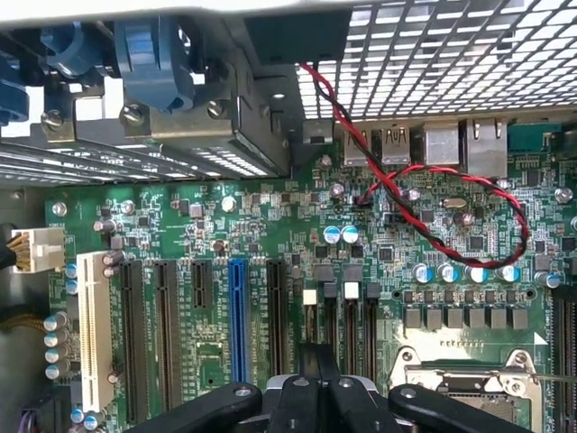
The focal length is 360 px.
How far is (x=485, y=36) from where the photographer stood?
0.080 m

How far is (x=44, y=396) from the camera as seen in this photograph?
19.6 centimetres

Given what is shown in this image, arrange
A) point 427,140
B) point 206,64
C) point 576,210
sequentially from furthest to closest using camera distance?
1. point 576,210
2. point 427,140
3. point 206,64

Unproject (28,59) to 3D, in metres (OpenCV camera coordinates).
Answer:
(-0.059, -0.037, 0.080)

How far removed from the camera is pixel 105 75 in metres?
0.083

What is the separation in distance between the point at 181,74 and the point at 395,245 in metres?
0.145

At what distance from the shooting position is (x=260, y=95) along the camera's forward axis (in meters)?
0.105

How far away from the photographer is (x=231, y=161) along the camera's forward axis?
0.129 meters

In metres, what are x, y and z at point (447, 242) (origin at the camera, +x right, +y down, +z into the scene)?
(0.083, 0.011, 0.183)

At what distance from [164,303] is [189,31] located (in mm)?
152

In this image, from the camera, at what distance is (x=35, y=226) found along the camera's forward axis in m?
0.203

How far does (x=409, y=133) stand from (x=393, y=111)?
0.105ft

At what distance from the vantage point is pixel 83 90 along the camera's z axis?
8.6 cm

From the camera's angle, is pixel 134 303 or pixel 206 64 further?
pixel 134 303

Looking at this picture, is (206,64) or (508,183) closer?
(206,64)

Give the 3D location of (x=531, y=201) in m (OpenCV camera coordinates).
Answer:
(0.124, -0.010, 0.178)

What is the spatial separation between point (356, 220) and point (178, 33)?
13.6 cm

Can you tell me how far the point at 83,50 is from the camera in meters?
0.074

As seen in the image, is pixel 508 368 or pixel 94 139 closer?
pixel 94 139

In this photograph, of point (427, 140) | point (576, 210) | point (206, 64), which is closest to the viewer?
point (206, 64)

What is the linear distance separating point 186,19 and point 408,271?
15.8cm

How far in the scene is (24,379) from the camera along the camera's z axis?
196 mm

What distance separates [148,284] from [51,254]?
54 mm
